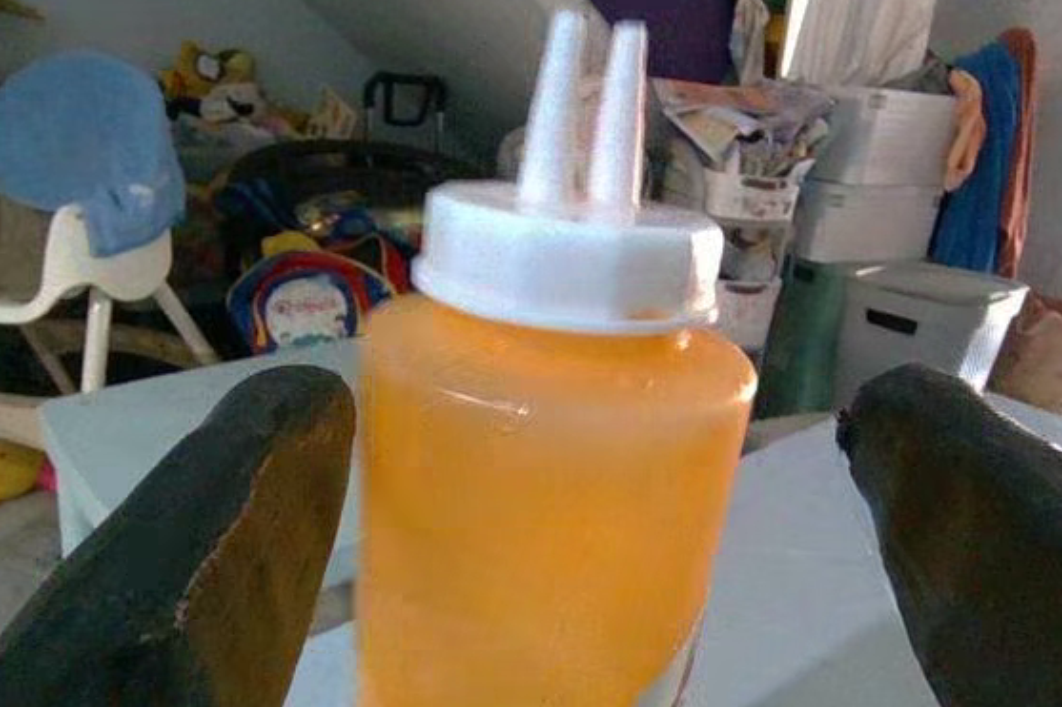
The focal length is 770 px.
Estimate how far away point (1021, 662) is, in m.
0.070
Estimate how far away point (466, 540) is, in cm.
9.4
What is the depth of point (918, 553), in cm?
8.5
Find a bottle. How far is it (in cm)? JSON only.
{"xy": [538, 549], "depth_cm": 9.2}
